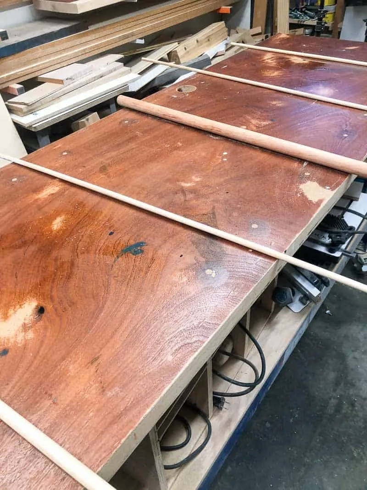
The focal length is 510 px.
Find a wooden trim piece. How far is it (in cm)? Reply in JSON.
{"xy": [66, 89], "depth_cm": 249.8}
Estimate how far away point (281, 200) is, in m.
1.460
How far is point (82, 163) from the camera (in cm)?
167.9
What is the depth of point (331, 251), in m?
2.072
